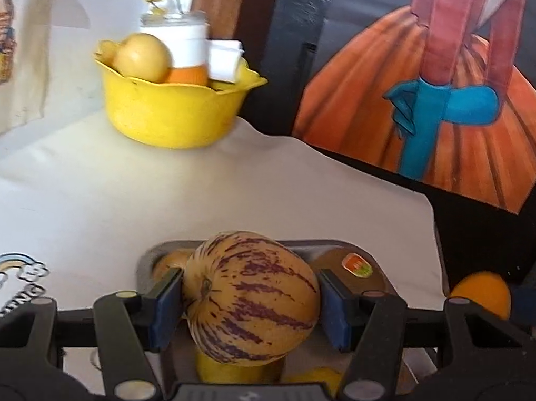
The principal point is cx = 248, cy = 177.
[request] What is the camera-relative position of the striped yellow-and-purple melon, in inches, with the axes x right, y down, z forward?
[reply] (0.0, 1.4, 4.7)
